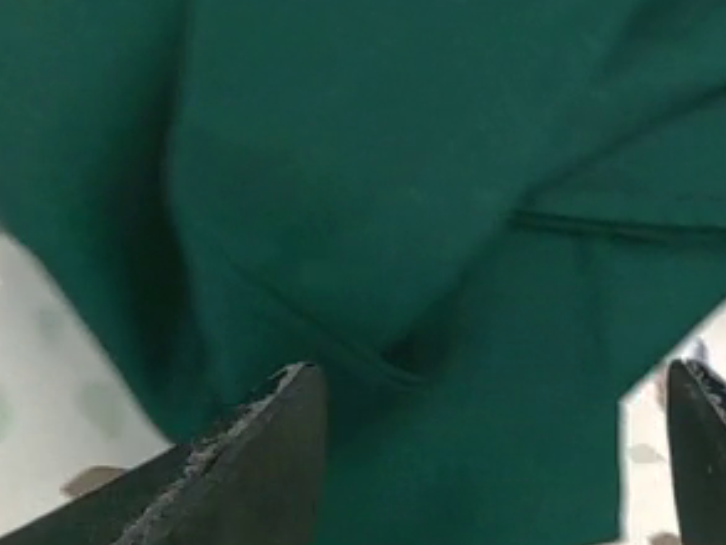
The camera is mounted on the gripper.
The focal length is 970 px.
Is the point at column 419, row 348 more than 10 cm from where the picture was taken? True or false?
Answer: true
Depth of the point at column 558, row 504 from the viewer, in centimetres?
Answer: around 23.0 cm
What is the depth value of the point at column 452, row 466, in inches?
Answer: around 9.1 in
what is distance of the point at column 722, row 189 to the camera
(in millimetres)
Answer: around 275 mm
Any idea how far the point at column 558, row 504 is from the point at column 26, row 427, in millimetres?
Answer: around 139 mm
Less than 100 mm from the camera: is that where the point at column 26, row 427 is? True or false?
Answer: false
